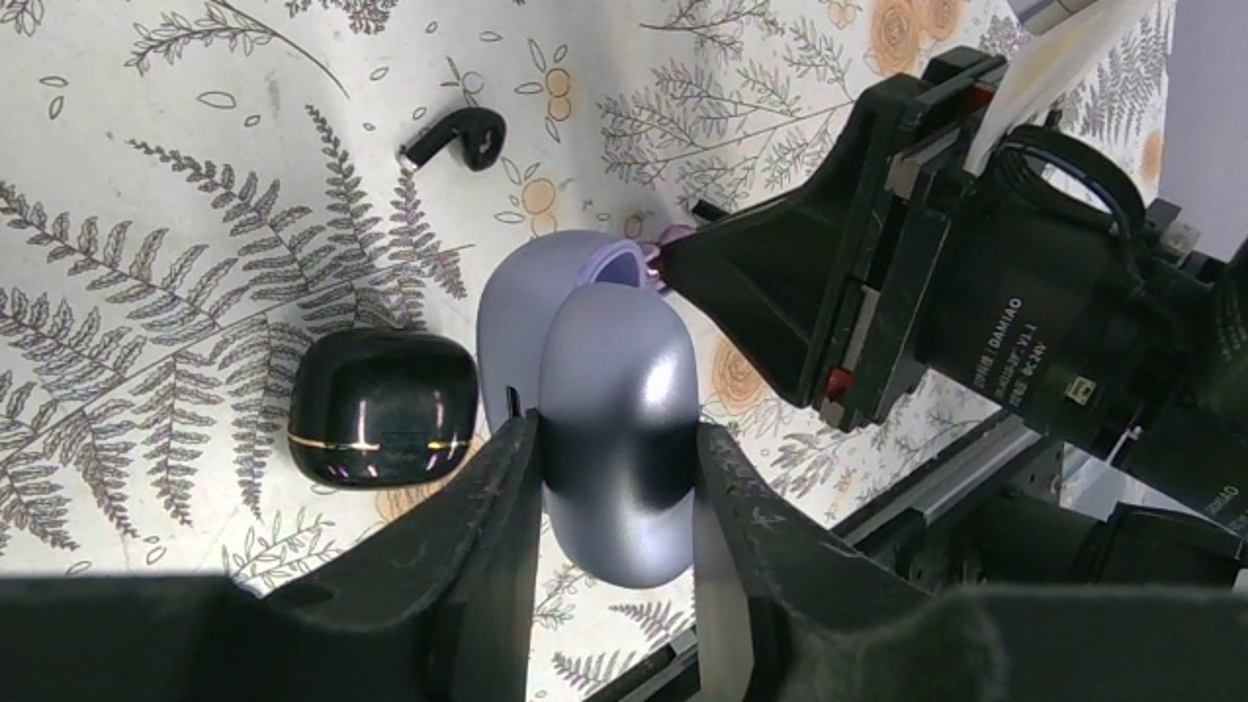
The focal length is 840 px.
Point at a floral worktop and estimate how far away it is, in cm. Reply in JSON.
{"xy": [87, 90], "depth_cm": 18.8}
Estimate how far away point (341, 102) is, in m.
0.226
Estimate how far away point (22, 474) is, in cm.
19.2
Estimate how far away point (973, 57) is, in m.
0.228
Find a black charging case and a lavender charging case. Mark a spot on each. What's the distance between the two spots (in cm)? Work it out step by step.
Black charging case: pixel (380, 409), depth ~ 22.4 cm
Lavender charging case: pixel (624, 384), depth ~ 13.4 cm
Offset in the image plane ~ 6.6 cm
Depth offset = 22.4 - 13.4 = 9.0 cm
Straight-line distance = sqrt(offset in the image plane**2 + depth offset**2) = sqrt(6.6**2 + 9.0**2) = 11.2 cm
